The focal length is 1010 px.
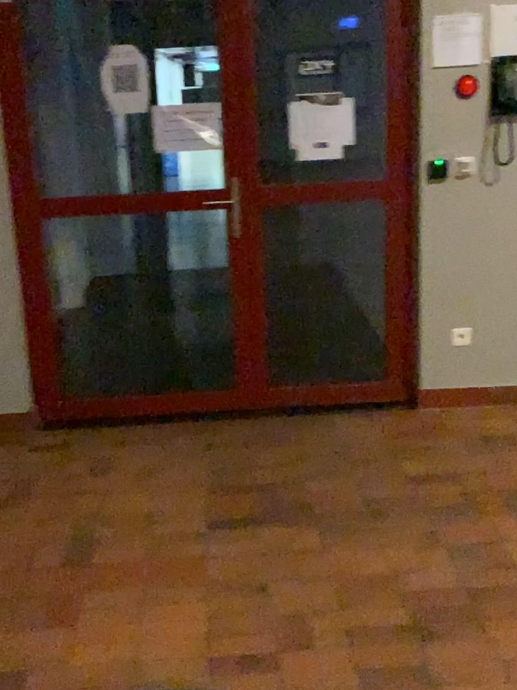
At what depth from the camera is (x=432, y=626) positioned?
2.98 meters

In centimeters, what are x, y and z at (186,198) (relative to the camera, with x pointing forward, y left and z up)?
(468, 34, 68)

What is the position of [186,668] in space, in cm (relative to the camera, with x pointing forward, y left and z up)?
(282, 20, -90)

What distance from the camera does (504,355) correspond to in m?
4.88

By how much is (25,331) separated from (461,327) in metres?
2.08

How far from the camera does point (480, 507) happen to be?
378cm

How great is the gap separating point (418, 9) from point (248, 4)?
0.75 m

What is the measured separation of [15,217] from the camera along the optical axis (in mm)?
4641

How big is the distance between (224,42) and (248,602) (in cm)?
254

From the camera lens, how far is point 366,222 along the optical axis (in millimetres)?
4912

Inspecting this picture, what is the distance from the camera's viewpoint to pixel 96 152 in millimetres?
4699

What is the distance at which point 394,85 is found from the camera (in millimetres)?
4557

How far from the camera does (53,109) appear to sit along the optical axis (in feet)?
15.2

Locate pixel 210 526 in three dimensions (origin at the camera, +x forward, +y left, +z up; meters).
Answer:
(3.70, 0.18, -0.67)

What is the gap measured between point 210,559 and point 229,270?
174 centimetres

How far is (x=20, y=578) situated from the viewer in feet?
11.0

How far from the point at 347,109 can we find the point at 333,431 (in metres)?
1.48
